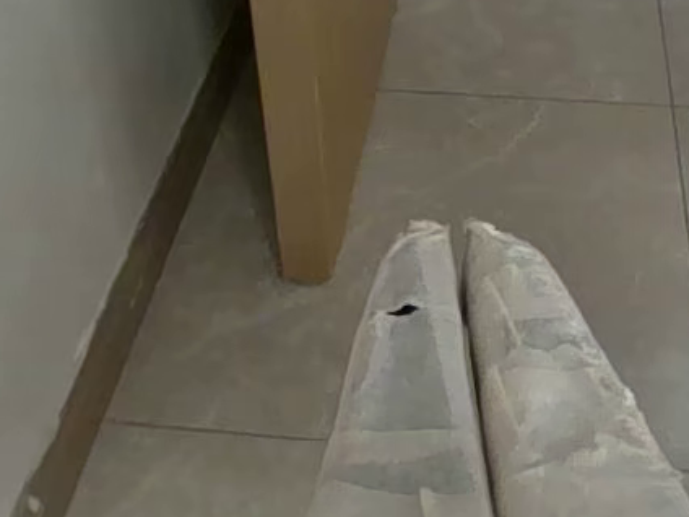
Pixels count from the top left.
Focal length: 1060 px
* **closer one (point (199, 389), point (610, 160)):** point (199, 389)
* **depth at point (374, 251):** 120 cm
* **camera-to-point (124, 60) distance:** 108 cm
